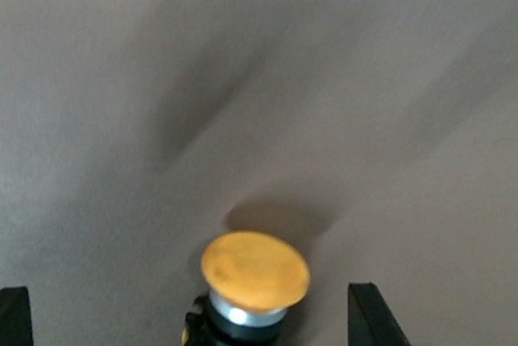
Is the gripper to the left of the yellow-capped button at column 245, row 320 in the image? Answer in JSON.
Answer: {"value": true}
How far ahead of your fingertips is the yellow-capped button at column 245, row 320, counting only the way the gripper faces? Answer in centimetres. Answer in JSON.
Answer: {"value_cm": 2.4}
